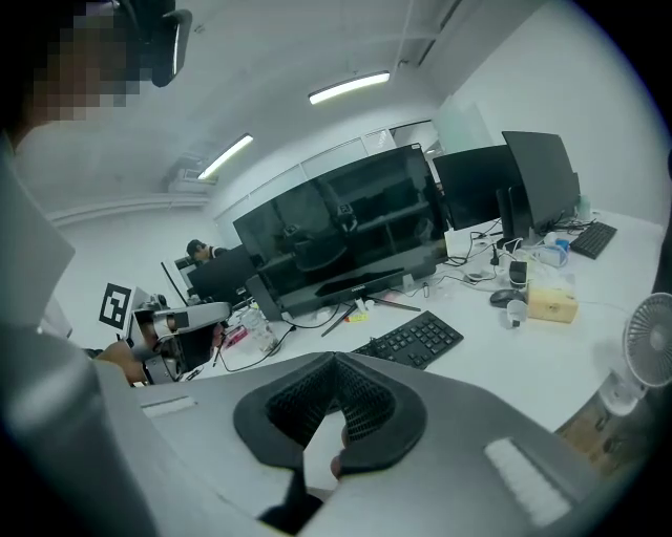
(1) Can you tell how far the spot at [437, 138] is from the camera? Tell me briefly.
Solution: The spot at [437, 138] appears at a camera distance of 206 cm.
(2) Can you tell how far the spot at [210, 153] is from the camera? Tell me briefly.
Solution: The spot at [210, 153] appears at a camera distance of 200 cm.
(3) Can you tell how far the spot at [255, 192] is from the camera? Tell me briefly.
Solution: The spot at [255, 192] appears at a camera distance of 262 cm.
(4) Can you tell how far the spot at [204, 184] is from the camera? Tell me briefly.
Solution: The spot at [204, 184] appears at a camera distance of 241 cm.
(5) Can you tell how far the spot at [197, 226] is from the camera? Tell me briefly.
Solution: The spot at [197, 226] appears at a camera distance of 266 cm.
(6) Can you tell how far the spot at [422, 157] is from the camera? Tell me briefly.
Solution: The spot at [422, 157] appears at a camera distance of 35 cm.
